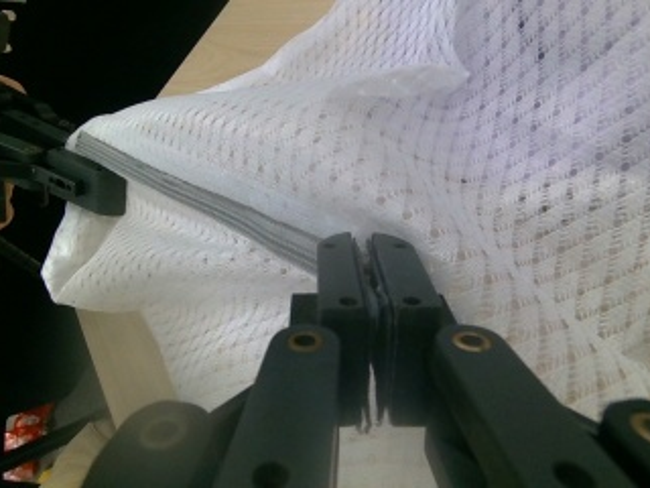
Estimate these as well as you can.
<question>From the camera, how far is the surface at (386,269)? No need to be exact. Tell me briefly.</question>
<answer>Roughly 3 inches from the viewpoint.</answer>
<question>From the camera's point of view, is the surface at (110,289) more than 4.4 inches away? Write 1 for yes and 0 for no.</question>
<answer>1</answer>
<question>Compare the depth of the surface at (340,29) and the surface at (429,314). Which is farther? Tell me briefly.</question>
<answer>the surface at (340,29)</answer>
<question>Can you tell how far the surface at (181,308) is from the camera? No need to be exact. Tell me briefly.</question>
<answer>7 inches or so.</answer>
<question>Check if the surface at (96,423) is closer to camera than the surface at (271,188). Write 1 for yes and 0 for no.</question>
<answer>0</answer>
